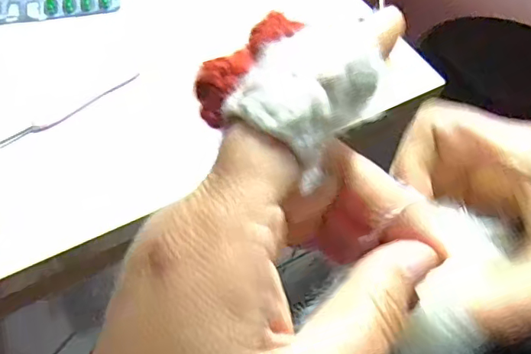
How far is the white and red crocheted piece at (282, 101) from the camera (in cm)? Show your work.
Opposite edges: (194, 88), (383, 61)
True size ≈ 5.1 cm
Size in the image = √((383 - 194)² + (88 - 61)²) = 191 px
Focal length ≈ 510 px
Depth = focal length · true size / size in the image = 510 · 5.1 / 191 = 13.6 cm
